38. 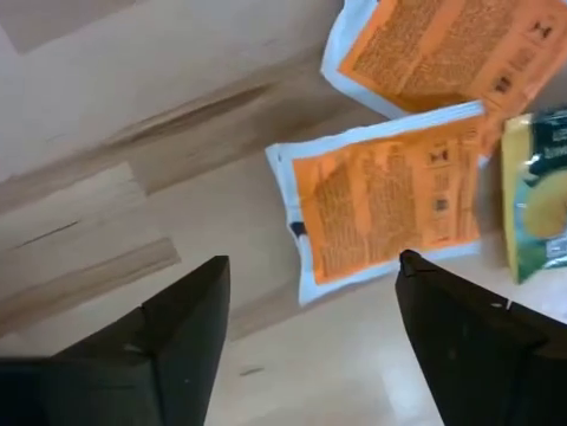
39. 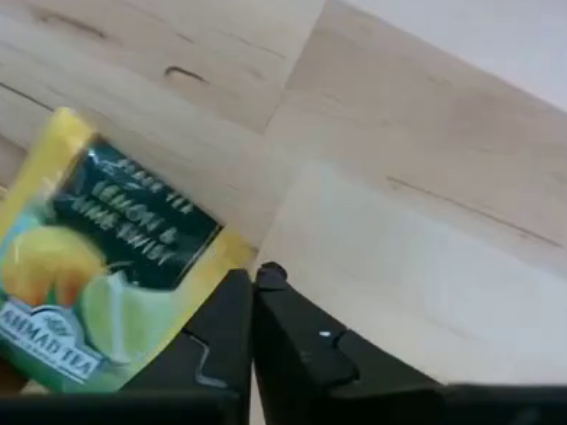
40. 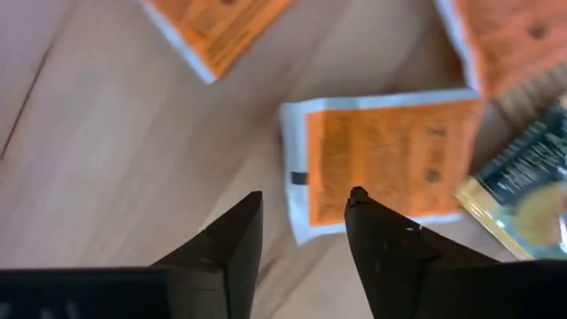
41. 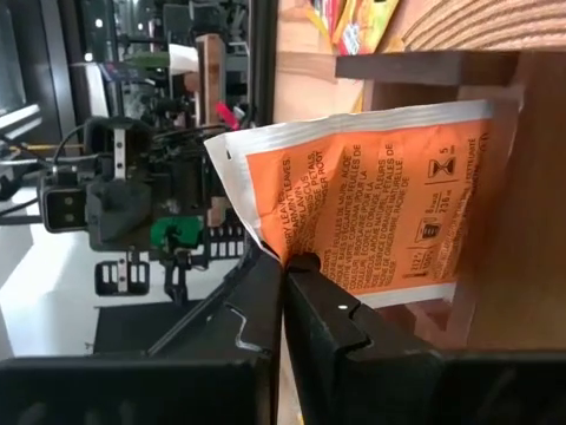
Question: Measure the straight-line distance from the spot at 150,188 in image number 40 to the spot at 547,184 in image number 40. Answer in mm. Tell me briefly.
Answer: About 176 millimeters apart.

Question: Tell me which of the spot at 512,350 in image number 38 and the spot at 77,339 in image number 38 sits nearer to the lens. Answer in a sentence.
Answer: It's the spot at 512,350 in image number 38.

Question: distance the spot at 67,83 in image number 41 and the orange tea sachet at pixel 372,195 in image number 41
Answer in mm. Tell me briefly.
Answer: 4140 millimeters or so.

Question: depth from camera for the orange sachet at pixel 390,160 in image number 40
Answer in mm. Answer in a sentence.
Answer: It's about 121 millimeters away.

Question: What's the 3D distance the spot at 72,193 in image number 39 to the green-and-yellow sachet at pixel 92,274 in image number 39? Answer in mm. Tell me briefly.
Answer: Just about 25 millimeters.

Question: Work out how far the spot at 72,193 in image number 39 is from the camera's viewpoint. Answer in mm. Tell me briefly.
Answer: Somewhere near 131 millimeters.

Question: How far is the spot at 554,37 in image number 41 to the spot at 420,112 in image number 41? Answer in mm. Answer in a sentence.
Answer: The distance is about 74 millimeters.

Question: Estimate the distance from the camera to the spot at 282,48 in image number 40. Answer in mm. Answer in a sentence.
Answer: It's roughly 118 millimeters from the lens.

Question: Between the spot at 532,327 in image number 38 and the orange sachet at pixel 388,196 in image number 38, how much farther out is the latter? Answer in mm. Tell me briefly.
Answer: Close to 80 millimeters.

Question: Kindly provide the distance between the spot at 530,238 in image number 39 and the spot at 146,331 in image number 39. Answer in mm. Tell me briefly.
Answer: roughly 120 millimeters

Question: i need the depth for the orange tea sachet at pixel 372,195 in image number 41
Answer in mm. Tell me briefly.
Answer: 105 millimeters.

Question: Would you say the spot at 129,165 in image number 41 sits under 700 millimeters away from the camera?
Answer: Yes.

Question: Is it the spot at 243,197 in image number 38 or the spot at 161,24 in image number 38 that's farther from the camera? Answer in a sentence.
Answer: The spot at 243,197 in image number 38, it's more distant.

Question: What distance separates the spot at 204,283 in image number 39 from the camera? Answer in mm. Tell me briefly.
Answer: 139 millimeters, roughly.

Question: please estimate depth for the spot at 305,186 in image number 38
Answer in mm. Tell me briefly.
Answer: Depth: 141 millimeters.

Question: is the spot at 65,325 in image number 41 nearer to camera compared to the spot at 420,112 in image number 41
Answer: No.

